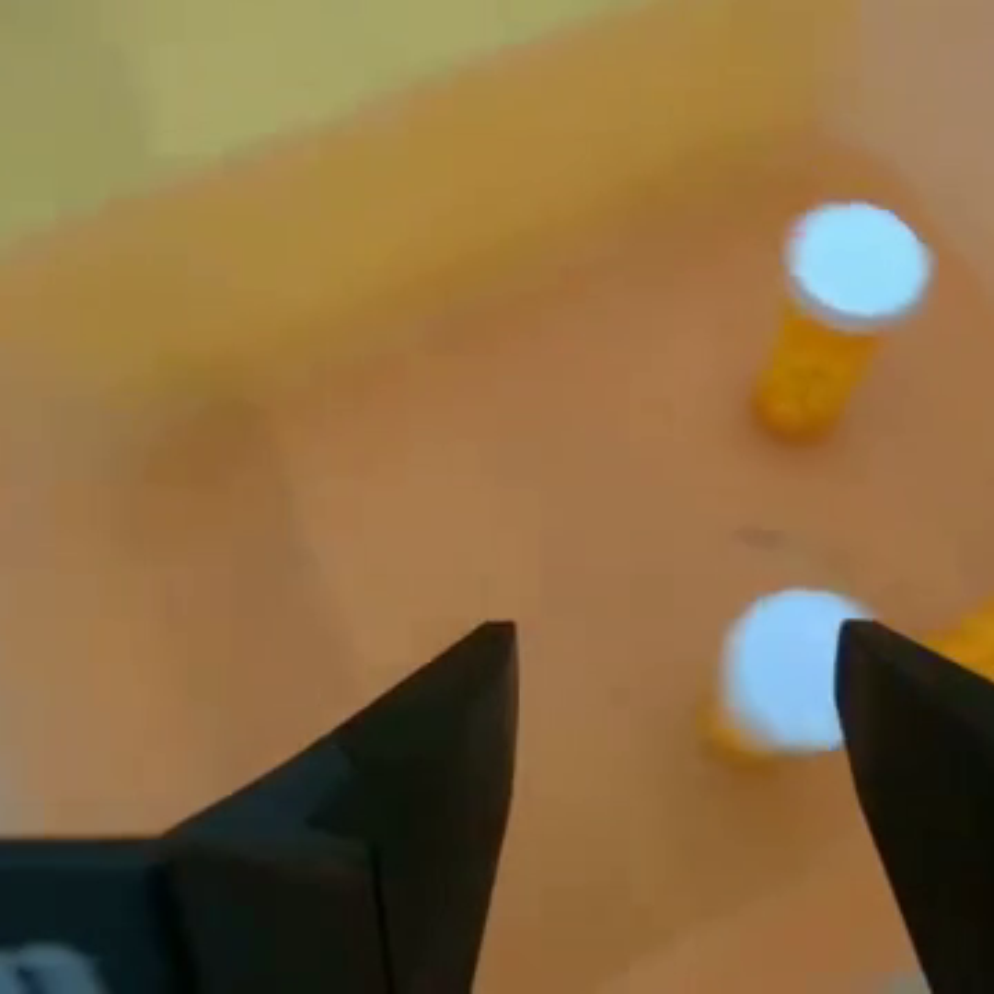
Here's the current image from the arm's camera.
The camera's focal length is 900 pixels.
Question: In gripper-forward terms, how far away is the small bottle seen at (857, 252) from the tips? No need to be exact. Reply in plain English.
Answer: Looks like 3 inches.

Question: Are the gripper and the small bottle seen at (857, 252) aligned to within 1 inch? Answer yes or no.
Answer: no

